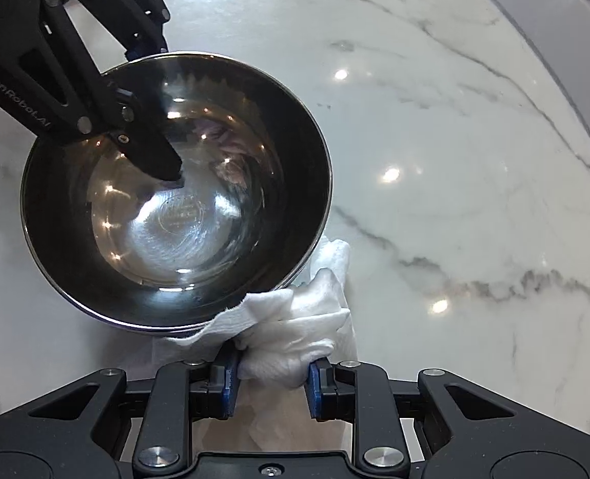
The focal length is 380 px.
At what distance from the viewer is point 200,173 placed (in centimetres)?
16.9

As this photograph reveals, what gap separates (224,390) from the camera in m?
0.10

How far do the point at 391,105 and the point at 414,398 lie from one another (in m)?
0.24

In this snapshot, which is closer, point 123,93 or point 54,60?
point 54,60

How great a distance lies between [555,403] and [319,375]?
0.770ft

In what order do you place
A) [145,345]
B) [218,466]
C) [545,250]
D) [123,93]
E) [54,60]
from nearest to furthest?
[218,466] → [54,60] → [123,93] → [145,345] → [545,250]

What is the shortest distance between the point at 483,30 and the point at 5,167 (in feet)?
1.58

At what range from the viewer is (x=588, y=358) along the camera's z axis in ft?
0.78

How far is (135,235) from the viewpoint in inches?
6.22

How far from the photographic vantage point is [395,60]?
0.30 m

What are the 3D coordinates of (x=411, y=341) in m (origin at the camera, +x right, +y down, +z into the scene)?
(0.069, 0.060, 0.215)

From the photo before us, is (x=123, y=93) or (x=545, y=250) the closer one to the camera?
(x=123, y=93)

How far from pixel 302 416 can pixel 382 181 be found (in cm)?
15.6

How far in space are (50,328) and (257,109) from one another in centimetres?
15.8

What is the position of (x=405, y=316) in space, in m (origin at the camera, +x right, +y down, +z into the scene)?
(0.066, 0.045, 0.219)

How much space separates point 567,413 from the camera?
0.717ft

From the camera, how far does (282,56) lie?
0.895 ft

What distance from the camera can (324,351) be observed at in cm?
11.7

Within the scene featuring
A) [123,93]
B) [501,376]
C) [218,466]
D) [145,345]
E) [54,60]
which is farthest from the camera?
[501,376]

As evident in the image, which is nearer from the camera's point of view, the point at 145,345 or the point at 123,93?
the point at 123,93

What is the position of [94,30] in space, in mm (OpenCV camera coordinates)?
(-164, -178, 254)

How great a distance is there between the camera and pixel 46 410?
6.5 cm

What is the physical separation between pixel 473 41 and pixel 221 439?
42.3cm
